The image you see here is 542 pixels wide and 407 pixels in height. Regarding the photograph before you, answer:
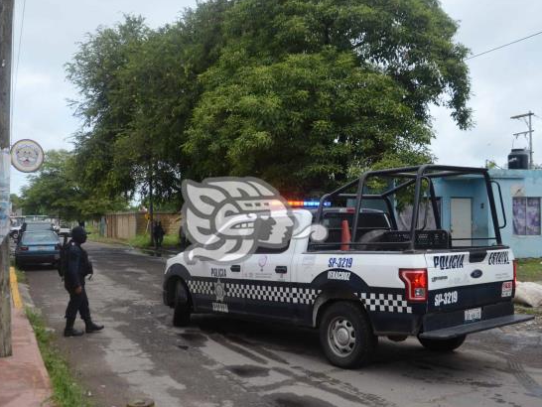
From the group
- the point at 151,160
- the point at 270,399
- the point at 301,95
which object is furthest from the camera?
the point at 151,160

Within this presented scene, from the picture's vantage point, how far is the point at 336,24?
17336 millimetres

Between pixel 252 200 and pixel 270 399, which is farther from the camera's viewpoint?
pixel 252 200

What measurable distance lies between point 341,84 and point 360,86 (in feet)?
2.06

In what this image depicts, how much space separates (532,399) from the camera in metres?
5.87

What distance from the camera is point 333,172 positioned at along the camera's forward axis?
16538mm

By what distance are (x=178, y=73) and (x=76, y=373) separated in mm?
16153

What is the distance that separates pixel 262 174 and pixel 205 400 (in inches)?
477

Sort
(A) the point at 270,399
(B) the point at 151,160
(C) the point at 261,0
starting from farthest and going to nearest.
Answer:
1. (B) the point at 151,160
2. (C) the point at 261,0
3. (A) the point at 270,399

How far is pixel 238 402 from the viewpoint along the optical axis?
5.76 m

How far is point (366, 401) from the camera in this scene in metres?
5.76

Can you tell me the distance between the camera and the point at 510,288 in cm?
731

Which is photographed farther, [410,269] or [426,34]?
[426,34]

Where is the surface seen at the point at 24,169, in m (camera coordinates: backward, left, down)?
(-9.92, 4.08, -0.57)

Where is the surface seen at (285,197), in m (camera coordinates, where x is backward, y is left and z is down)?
(-18.38, -0.43, -0.19)

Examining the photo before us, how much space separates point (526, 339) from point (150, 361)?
5531mm

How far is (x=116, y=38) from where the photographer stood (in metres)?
33.3

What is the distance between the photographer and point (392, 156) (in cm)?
1530

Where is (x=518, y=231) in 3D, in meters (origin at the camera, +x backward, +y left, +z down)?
(-20.77, -8.39, 0.96)

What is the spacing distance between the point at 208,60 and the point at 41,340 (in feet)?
47.0

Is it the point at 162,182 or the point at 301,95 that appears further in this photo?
the point at 162,182

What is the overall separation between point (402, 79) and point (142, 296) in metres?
10.1

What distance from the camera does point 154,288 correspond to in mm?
15049
